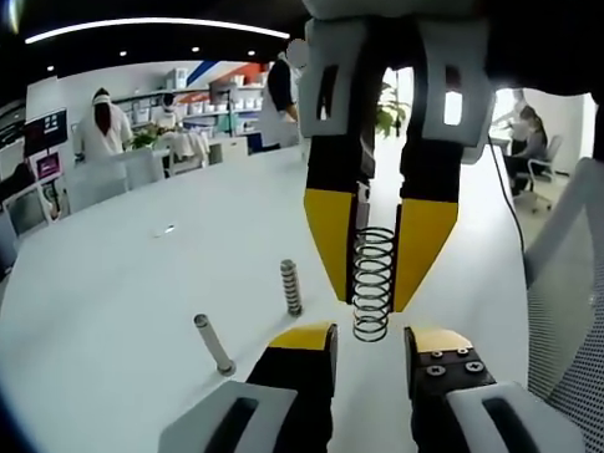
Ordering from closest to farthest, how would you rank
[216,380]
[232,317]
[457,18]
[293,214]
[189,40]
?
[457,18]
[216,380]
[232,317]
[293,214]
[189,40]

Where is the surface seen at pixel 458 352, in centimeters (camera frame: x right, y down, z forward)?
(5.5, 4.8, 7.6)

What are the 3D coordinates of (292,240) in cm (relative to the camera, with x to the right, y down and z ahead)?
(-1.5, 2.2, 40.1)

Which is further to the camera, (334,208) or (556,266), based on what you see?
(556,266)

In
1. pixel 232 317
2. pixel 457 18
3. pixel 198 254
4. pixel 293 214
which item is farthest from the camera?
pixel 293 214

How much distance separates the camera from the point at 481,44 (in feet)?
0.227

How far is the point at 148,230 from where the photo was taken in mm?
480

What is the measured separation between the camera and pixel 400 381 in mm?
161

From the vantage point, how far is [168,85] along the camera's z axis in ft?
10.455

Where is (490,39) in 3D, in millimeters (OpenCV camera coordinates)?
(74, -79, 67)

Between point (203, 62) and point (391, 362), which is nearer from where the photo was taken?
point (391, 362)

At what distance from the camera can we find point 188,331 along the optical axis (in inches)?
9.02

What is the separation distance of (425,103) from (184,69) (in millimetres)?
4364

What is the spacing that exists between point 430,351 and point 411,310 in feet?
0.543

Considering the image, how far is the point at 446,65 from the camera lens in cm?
7.9

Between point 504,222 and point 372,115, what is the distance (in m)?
0.434

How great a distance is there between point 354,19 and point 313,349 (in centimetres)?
14.3

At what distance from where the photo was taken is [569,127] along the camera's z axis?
2.319 metres

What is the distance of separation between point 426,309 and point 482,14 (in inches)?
9.65

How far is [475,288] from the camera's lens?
240mm

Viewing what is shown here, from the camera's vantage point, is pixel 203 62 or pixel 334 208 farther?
pixel 203 62

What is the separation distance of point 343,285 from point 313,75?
0.096m

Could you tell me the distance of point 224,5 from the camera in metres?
2.542
